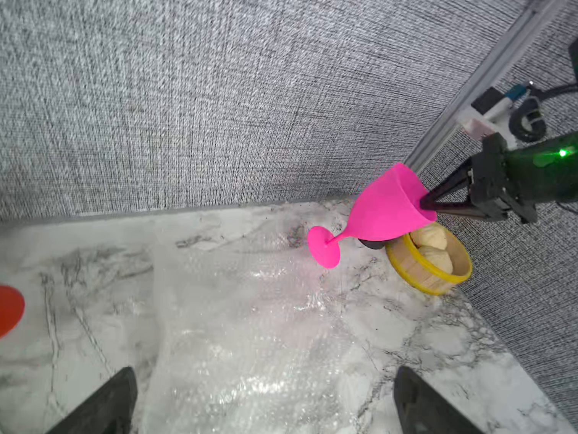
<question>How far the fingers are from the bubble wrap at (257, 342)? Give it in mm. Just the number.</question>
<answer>297</answer>
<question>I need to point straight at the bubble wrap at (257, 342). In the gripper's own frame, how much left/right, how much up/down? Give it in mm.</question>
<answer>left: 3; down: 215</answer>
